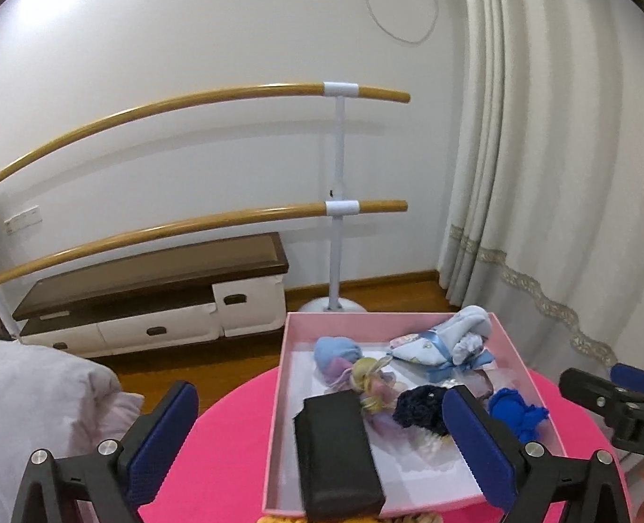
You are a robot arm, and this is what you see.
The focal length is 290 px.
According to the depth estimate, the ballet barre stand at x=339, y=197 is 1.07 m from the camera.
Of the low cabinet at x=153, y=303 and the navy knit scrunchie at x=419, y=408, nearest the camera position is the navy knit scrunchie.
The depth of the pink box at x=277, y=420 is 0.25 m.
